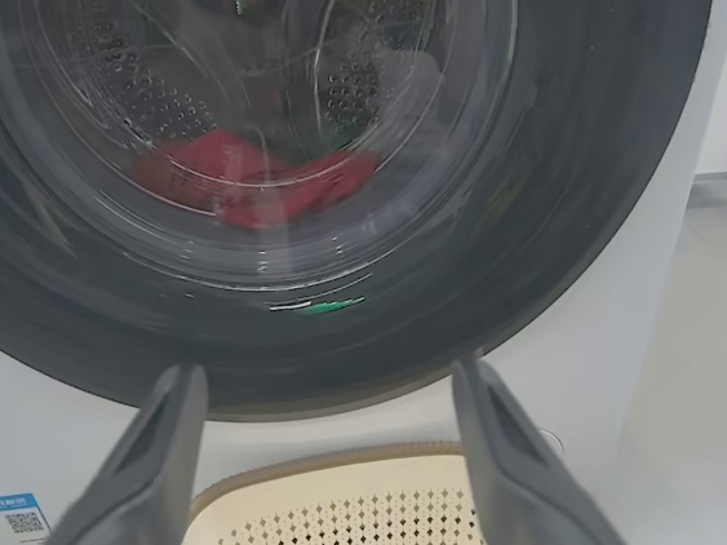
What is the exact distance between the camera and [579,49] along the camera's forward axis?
35.7 centimetres

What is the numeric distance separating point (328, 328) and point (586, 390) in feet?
0.826

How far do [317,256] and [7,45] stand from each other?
0.225 metres

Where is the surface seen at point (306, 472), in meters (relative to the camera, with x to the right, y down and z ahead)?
(-0.046, 0.166, 0.512)

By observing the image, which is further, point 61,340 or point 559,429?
point 559,429

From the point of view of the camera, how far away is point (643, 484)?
2.267 ft

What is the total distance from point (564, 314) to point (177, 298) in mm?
290

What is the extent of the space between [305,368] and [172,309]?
3.88 inches

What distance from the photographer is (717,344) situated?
36.15 inches

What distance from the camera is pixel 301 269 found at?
0.432 meters

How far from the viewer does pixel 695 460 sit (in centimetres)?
73.2

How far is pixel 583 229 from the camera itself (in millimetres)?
398

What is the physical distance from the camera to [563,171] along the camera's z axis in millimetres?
383

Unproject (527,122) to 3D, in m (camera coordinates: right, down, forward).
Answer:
(0.097, -0.088, 0.383)

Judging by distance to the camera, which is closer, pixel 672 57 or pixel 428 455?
pixel 672 57

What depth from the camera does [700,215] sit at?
4.057 ft

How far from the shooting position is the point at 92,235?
39.1 cm

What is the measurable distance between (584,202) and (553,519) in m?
0.345

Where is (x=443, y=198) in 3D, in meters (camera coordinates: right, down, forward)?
(0.052, -0.047, 0.413)

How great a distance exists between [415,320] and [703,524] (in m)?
0.458
